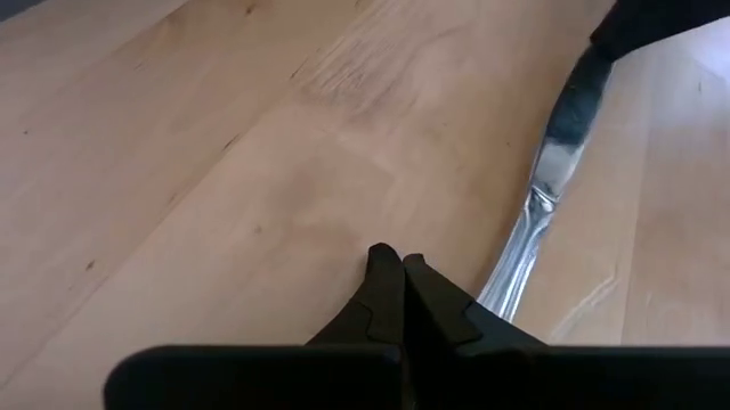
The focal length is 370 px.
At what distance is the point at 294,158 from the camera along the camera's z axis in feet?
0.261

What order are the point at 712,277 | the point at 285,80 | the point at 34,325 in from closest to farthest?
the point at 34,325
the point at 285,80
the point at 712,277

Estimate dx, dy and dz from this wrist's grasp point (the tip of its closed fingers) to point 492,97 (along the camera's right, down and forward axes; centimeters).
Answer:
(2.7, -5.2, 0.0)

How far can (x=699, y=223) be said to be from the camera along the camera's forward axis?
0.114 meters

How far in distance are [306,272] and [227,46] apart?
0.179ft

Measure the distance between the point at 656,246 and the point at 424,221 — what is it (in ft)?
0.241

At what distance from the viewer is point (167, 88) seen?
76 millimetres

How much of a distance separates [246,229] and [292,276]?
1.3cm

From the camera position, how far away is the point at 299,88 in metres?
0.085

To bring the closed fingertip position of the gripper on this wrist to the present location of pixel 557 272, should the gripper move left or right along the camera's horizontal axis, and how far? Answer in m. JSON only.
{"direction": "right", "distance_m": 0.039}

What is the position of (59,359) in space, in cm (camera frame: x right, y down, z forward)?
(-4.9, 2.4, 5.8)

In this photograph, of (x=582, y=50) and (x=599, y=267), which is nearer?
(x=599, y=267)

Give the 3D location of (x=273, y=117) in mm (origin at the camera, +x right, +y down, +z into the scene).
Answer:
(-21, -20, 81)

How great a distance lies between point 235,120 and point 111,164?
0.083ft

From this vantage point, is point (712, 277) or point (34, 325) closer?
point (34, 325)

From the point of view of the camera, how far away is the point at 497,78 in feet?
0.372

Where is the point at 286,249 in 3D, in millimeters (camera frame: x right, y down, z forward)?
(-16, 8, 73)

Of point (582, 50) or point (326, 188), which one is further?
point (582, 50)

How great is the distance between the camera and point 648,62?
13.7cm

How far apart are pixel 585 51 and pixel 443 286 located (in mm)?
107

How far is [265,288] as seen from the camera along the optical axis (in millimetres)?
70

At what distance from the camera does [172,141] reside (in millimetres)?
73

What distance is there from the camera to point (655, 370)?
3.5 cm

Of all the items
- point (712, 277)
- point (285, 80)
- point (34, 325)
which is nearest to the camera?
point (34, 325)

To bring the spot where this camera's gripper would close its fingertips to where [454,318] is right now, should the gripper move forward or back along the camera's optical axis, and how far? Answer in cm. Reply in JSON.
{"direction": "back", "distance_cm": 4.2}

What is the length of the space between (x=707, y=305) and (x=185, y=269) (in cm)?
13.6

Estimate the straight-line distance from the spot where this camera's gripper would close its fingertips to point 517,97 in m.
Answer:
0.064
